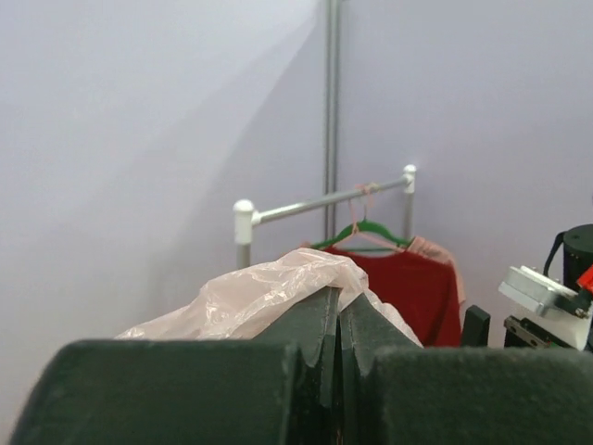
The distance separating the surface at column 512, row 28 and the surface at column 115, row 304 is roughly 884 mm.
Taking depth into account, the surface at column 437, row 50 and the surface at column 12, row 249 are 834 mm apart.
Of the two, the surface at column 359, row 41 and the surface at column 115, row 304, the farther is the surface at column 359, row 41.
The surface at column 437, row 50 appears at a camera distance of 821 mm.
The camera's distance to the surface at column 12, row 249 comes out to 602 mm.
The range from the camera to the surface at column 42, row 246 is 627 mm.
